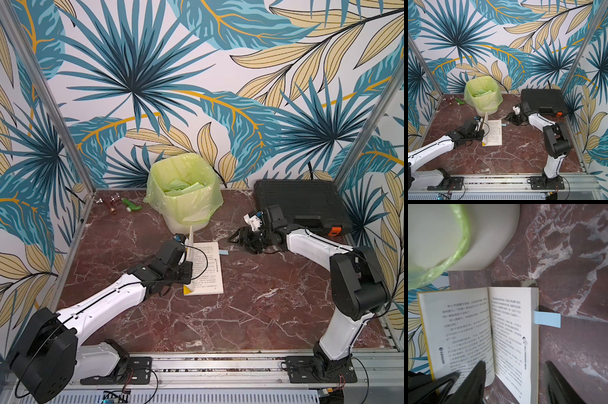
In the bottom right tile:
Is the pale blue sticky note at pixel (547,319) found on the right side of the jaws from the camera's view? Yes
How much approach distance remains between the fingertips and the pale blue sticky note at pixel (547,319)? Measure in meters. Around 0.076 meters to go.
